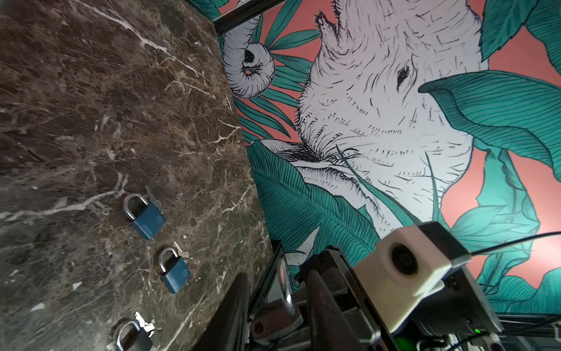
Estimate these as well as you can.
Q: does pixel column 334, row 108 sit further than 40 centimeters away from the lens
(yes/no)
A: yes
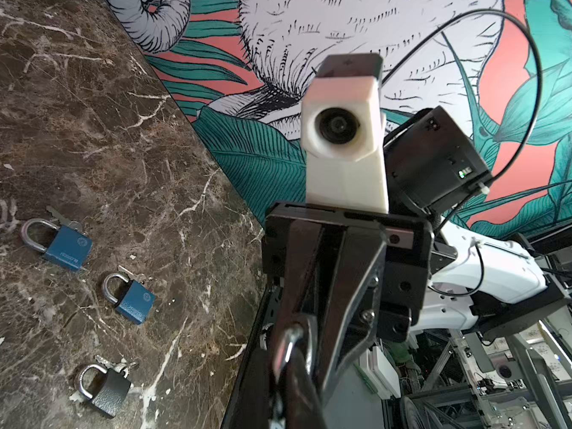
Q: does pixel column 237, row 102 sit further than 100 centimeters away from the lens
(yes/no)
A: no
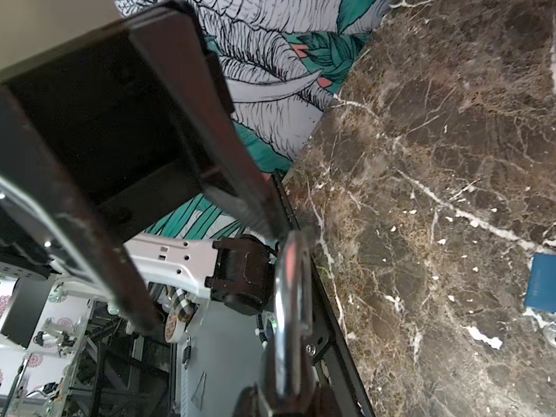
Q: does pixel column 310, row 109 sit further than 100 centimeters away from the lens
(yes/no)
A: no
